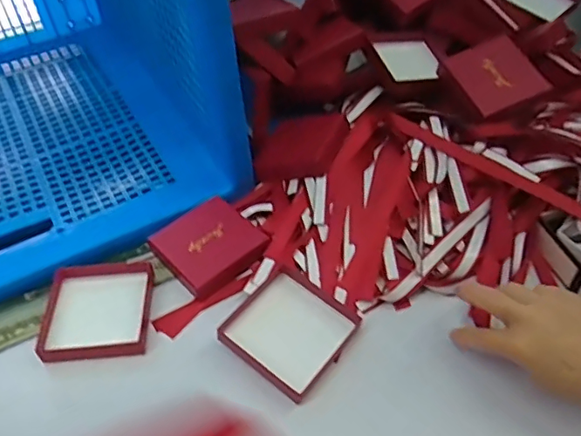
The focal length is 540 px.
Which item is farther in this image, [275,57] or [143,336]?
[275,57]

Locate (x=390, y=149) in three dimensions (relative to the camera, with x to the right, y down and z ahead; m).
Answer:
(0.106, -0.072, 0.572)

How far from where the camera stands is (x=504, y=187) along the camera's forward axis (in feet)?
1.797

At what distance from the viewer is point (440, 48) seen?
0.676 meters

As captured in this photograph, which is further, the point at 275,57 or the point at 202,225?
the point at 275,57

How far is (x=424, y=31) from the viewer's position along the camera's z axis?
688mm

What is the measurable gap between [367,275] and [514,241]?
0.144 metres

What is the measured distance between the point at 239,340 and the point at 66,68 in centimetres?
57.7

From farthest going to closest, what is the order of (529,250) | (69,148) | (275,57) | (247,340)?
(69,148) > (275,57) > (529,250) > (247,340)

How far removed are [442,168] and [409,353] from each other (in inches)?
7.93

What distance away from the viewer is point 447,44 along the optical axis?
2.188ft

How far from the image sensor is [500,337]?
1.376ft

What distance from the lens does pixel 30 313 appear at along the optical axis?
52.1cm

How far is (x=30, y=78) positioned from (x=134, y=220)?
1.221ft

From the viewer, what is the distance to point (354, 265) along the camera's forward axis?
0.524 m

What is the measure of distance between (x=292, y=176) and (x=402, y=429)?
28.5 centimetres

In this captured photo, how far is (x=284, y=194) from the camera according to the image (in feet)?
1.905

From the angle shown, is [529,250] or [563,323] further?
[529,250]

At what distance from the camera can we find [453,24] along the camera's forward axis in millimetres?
655

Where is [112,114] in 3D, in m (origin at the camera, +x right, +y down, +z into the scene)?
(-0.237, -0.138, 0.719)

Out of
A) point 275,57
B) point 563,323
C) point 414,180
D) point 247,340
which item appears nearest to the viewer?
point 563,323

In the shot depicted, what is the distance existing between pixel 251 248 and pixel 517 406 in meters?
0.270

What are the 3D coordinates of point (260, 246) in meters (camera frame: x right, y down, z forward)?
(-0.030, 0.028, 0.534)
